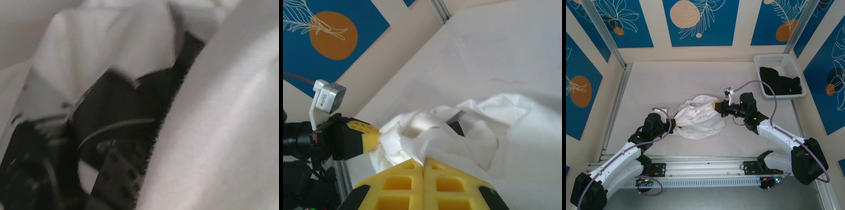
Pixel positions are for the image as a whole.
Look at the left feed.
- What's the camera's distance to the point at (275, 153)?
- 3.9 inches
- Estimate the camera's range to the point at (267, 85).
- 4.1 inches
- I'd like the distance from the camera to the point at (258, 203).
- 3.8 inches
- Estimate the distance from the camera to the point at (49, 164).
- 5.5 inches
- Along the viewing direction, how far away is the point at (66, 166)?
- 5.6 inches
- Quick one: the point at (166, 164) nearer the lens than the point at (184, 42)?
- yep
